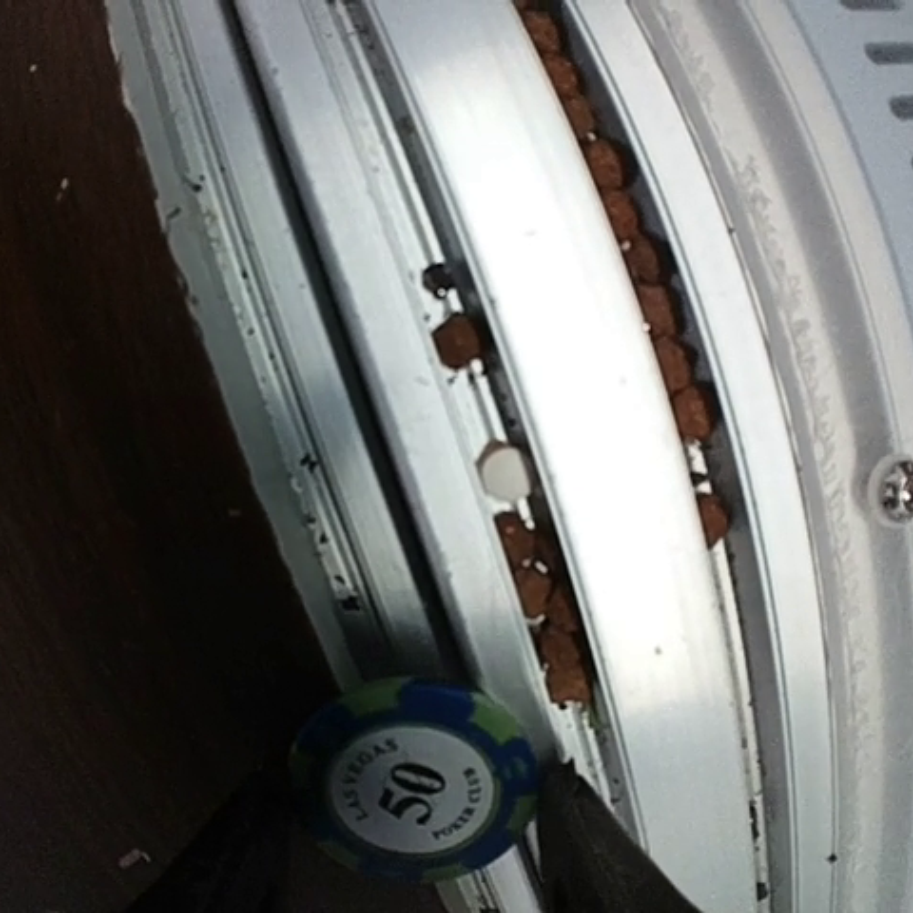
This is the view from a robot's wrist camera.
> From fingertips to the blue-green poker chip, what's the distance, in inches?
0.4
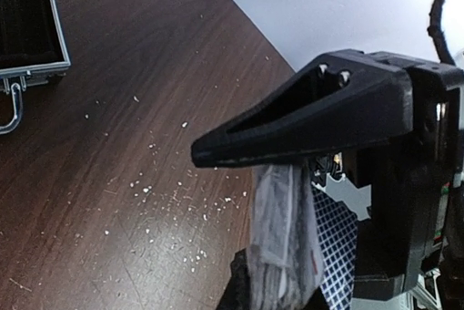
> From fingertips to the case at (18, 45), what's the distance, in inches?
10.7
